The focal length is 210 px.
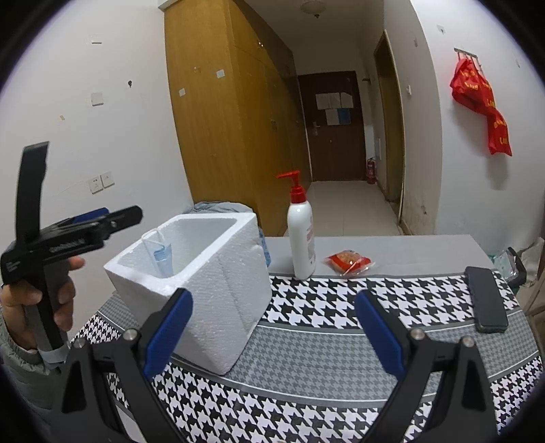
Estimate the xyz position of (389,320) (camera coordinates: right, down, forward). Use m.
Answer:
(0.052, 0.040, 0.077)

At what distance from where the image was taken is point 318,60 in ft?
8.857

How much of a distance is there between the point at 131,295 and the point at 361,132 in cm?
386.7

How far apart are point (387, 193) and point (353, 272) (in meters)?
2.660

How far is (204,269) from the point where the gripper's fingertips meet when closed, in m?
0.096

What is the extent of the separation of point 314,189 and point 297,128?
1.065 metres

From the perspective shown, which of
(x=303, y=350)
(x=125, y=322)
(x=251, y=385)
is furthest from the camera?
(x=125, y=322)

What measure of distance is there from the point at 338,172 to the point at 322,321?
146.91 inches

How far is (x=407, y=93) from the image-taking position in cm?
115.1

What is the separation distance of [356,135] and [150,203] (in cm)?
338.0

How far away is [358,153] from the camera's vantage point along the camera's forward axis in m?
3.343

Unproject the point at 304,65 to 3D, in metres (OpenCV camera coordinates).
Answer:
(0.560, -2.966, 2.826)

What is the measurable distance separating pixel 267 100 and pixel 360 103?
2.205 metres

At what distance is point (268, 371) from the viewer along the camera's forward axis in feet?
0.765

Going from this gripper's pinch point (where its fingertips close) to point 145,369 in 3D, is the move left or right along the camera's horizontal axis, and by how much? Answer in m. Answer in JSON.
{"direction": "left", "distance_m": 0.048}

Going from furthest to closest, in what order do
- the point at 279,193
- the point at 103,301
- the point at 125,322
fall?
the point at 279,193, the point at 103,301, the point at 125,322

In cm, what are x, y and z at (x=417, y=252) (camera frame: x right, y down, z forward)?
(32.6, 4.7, 38.8)

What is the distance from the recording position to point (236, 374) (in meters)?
0.232

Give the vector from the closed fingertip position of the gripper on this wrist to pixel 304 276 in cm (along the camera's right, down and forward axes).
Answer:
(5.8, 4.8, 26.0)

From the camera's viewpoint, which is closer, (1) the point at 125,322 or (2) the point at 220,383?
(2) the point at 220,383

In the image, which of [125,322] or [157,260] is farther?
[125,322]

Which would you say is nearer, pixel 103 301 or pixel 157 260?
pixel 157 260

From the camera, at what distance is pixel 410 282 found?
0.320 metres

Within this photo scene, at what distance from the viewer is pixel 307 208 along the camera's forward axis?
0.350m

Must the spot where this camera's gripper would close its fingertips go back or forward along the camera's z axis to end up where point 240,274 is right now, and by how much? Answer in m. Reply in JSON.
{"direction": "forward", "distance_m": 0.129}

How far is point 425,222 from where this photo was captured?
4.044ft

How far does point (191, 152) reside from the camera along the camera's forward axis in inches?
58.41
